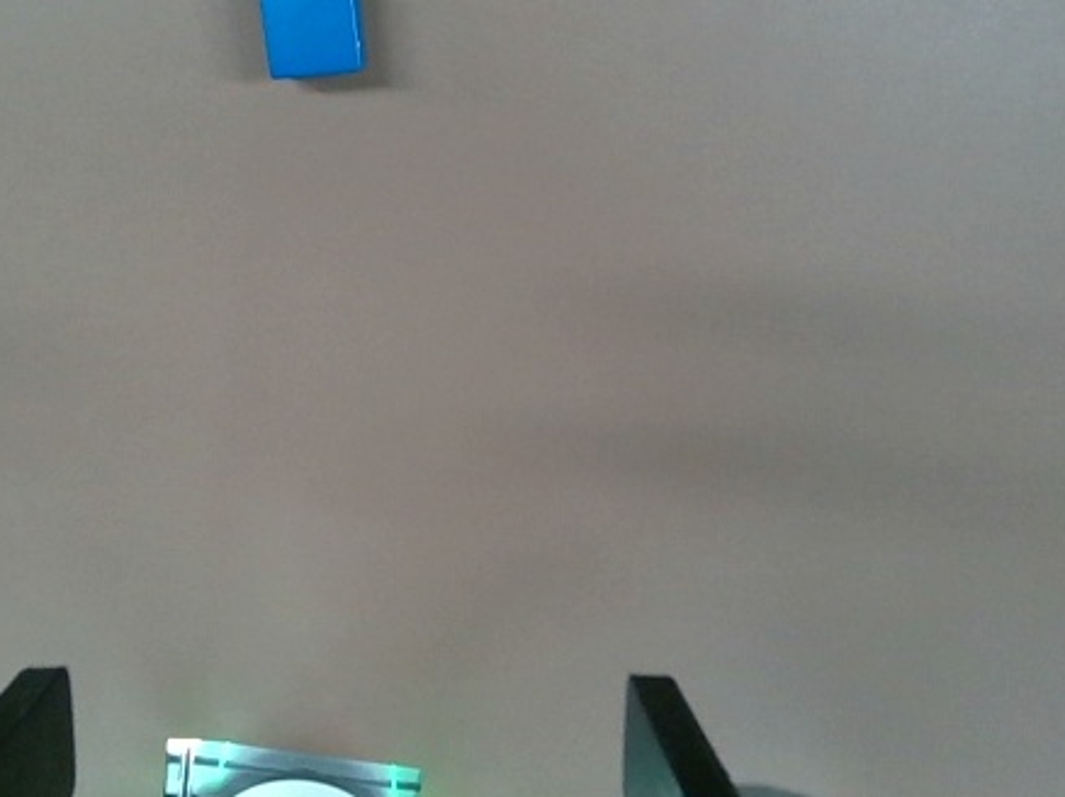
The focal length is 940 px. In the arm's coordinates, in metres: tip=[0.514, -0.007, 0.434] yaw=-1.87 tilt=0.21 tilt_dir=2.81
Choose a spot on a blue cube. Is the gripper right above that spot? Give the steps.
Blue cube: at (310, 10)
Spot straight below the gripper: (400, 225)
Offset right in the picture ≈ -0.044 m
Offset up in the picture ≈ 0.123 m
Picture right, in the arm's axes = (cos(yaw), sin(yaw)) = (cos(-1.87), sin(-1.87)) = (-0.295, -0.956)
Picture up, in the arm's axes = (-sin(yaw), cos(yaw)) = (0.956, -0.295)
Move = offset right * picture right + offset up * picture up = -0.044 * (-0.295, -0.956) + 0.123 * (0.956, -0.295) = (0.131, 0.006) m
Target = tip + move = (0.514, -0.007) + (0.131, 0.006) = (0.645, -0.001) m
Length of the move = sqrt(0.131^2 + 0.006^2) = 0.131 m
Lined up (within 0.02 m)? 0.131 >= 0.02, so no
